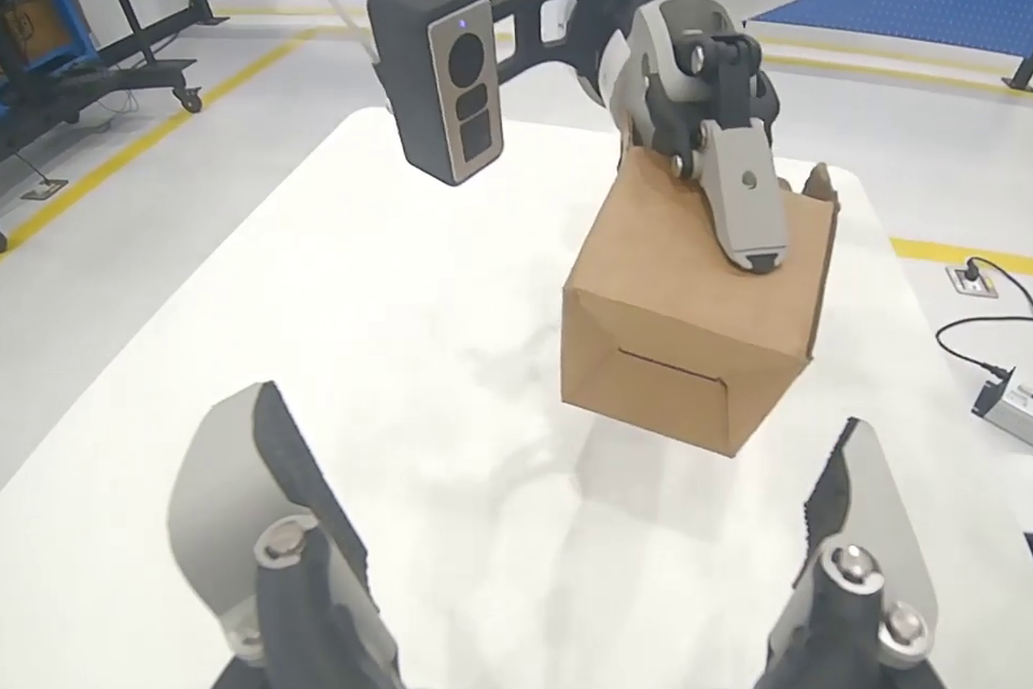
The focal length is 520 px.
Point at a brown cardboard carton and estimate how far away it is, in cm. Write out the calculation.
Position in the image: (679, 344)
Opposite edges: (572, 270), (817, 319)
Size in pixels = sqrt((817 - 572)^2 + (319 - 270)^2) = 250 px
True size: about 8.0 cm
Distance from the camera = focal length * true size / size in pixels = 520 * 8.0 / 250 = 16.6 cm
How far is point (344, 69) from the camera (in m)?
2.316
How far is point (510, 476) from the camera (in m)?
0.302
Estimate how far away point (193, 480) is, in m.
0.082
